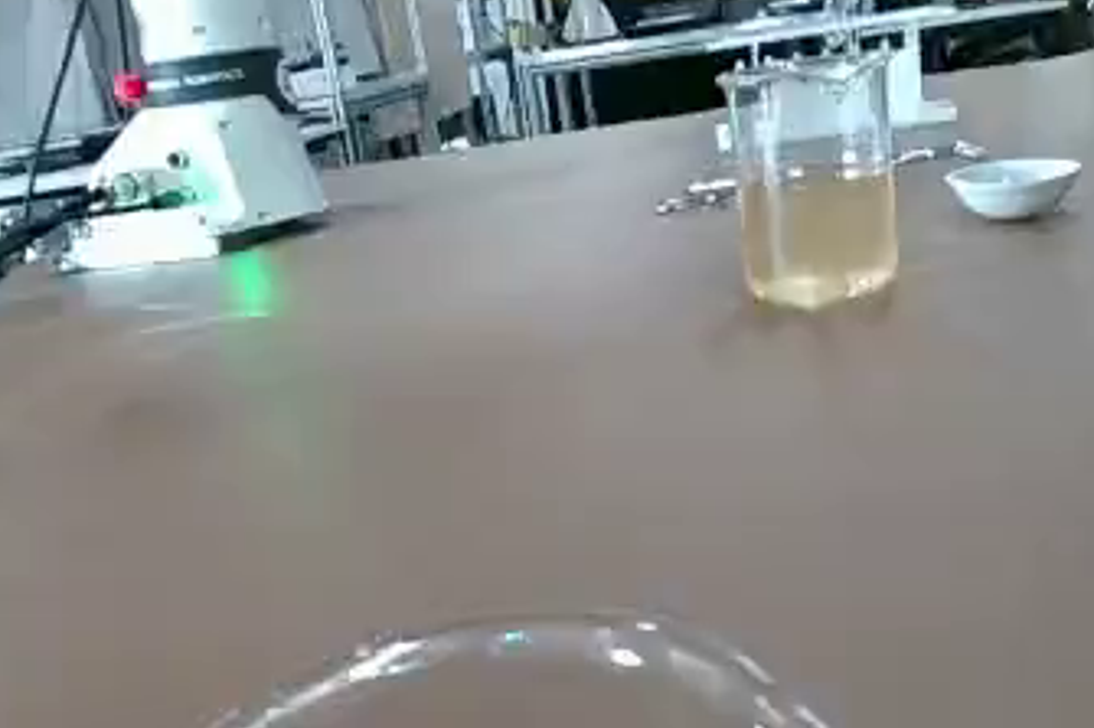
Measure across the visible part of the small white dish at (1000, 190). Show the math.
Actual size ≈ 5.8 cm
Opposite edges: (955, 190), (1069, 190)
Size in pixels = 1069 - 955 = 114 px
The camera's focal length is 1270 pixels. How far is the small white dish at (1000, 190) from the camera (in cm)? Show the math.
Distance = focal length × actual size / size in pixels = 1270 × 5.8 / 114 = 64.6 cm
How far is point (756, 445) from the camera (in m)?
0.400
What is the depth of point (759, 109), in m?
0.546
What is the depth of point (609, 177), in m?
1.119
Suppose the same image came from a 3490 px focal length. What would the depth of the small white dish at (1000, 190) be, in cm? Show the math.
Distance = focal length × actual size / size in pixels = 3490 × 5.8 / 114 = 177.6 cm
